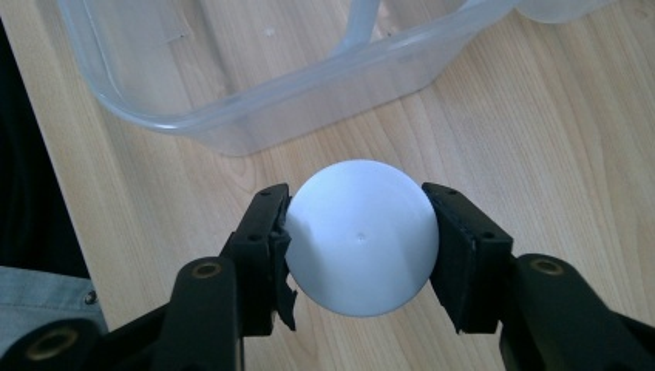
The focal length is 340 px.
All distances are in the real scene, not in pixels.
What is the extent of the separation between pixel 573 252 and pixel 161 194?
278 mm

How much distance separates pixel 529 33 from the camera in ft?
0.77

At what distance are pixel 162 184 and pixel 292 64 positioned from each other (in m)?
0.12

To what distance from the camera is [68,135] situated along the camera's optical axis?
224 millimetres

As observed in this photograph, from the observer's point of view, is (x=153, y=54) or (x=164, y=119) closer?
(x=164, y=119)

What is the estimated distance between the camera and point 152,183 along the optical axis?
0.22 meters

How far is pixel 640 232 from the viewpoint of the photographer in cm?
22.5

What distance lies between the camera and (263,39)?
0.751 feet

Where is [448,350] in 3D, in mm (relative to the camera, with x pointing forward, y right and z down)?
(217, 79, 107)

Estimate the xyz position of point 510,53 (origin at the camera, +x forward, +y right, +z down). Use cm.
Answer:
(23.2, 12.8, -9.2)

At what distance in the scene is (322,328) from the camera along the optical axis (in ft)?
0.71

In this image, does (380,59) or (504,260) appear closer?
(504,260)

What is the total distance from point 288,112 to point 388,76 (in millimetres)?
53

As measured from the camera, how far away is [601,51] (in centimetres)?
23.3

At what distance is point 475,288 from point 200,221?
7.44 inches

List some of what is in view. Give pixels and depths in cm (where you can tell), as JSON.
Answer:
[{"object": "large clear plastic box", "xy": [255, 76]}, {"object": "white ball", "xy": [360, 235], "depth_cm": 8.3}]

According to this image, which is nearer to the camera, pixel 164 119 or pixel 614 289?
pixel 164 119

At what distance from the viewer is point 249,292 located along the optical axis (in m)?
0.07
